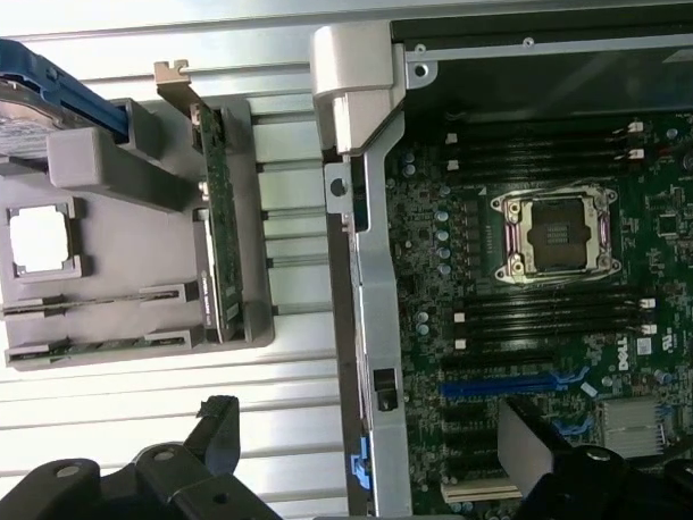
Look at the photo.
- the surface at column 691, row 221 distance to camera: 35.7 cm.
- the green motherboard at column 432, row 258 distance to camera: 35.4 cm.
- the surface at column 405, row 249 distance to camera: 35.4 cm.
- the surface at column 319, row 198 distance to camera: 37.0 cm.
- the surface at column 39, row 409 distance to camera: 37.1 cm.
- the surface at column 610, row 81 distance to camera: 27.8 cm.
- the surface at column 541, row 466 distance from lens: 10.6 cm.
